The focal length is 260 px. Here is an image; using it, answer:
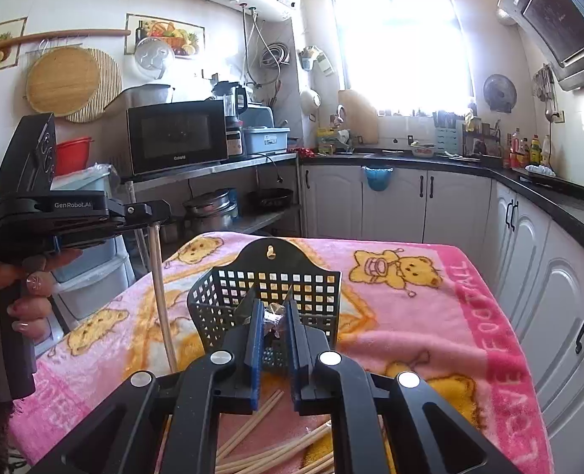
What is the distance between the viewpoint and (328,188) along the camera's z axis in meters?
1.67

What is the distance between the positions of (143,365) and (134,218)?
263 millimetres

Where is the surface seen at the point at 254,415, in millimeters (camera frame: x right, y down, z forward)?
(-39, 200, 237)

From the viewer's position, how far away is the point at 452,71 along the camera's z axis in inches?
56.82

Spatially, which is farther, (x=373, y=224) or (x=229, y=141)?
(x=373, y=224)

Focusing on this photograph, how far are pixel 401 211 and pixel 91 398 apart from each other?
5.273 ft

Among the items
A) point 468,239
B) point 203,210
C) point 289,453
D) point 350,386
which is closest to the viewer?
point 350,386

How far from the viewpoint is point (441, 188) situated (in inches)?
50.78

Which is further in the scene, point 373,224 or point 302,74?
point 302,74

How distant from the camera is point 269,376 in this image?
298 millimetres

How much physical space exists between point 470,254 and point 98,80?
7.235 feet

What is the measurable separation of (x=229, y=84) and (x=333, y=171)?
834 mm

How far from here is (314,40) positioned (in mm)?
1797

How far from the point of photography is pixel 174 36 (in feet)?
3.49

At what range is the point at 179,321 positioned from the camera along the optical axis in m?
0.41

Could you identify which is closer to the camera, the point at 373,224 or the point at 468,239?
the point at 468,239

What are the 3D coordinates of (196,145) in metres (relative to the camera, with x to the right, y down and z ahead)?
(-0.362, -0.357, 0.902)

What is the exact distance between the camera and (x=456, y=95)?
4.928 ft

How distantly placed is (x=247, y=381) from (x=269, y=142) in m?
1.56

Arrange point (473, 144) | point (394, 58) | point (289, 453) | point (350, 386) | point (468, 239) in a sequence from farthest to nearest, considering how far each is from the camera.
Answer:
point (394, 58) > point (473, 144) > point (468, 239) > point (289, 453) > point (350, 386)

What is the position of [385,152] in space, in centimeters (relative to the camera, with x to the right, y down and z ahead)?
(69.5, -62.3, 174.5)

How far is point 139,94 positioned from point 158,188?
0.58 metres

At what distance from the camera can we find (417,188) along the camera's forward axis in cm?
136.6
